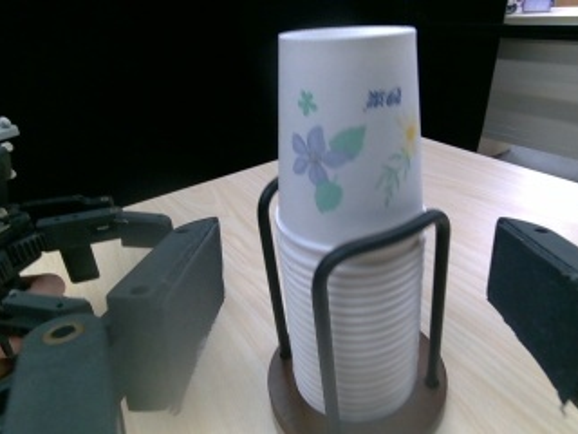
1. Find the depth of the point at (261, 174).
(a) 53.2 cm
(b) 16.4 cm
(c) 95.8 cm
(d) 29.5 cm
(a) 53.2 cm
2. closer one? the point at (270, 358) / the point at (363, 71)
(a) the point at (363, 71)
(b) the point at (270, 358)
(a) the point at (363, 71)
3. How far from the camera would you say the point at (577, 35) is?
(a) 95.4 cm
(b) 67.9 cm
(a) 95.4 cm
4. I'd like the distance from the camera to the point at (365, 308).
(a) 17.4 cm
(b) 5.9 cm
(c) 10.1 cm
(a) 17.4 cm
